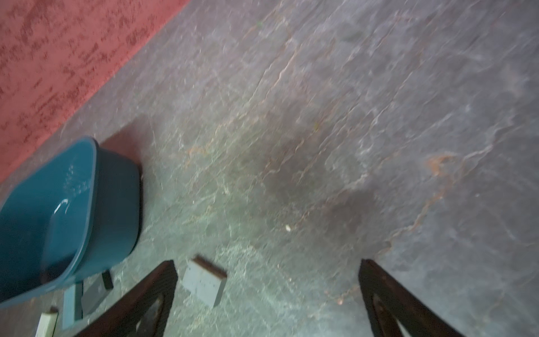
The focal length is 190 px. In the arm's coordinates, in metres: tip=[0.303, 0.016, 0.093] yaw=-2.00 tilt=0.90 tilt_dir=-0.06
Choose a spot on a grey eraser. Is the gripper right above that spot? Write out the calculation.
Grey eraser: at (204, 284)
Going straight down, the gripper lands at: (305, 259)
Error right in the image: about -0.102 m
Error up in the image: about -0.025 m
Image right, in the arm's axes = (cos(yaw), sin(yaw)) = (cos(-2.00), sin(-2.00)) = (-0.416, -0.909)
Image up, in the arm's axes = (-sin(yaw), cos(yaw)) = (0.909, -0.416)
Move = error right * image right + error up * image up = -0.102 * (-0.416, -0.909) + (-0.025) * (0.909, -0.416) = (0.020, 0.103) m
New position = tip + move = (0.303, 0.016) + (0.020, 0.103) = (0.323, 0.119) m
Length of the move = sqrt(0.020^2 + 0.103^2) = 0.105 m
Lined up (within 0.02 m)? 0.105 >= 0.02, so no
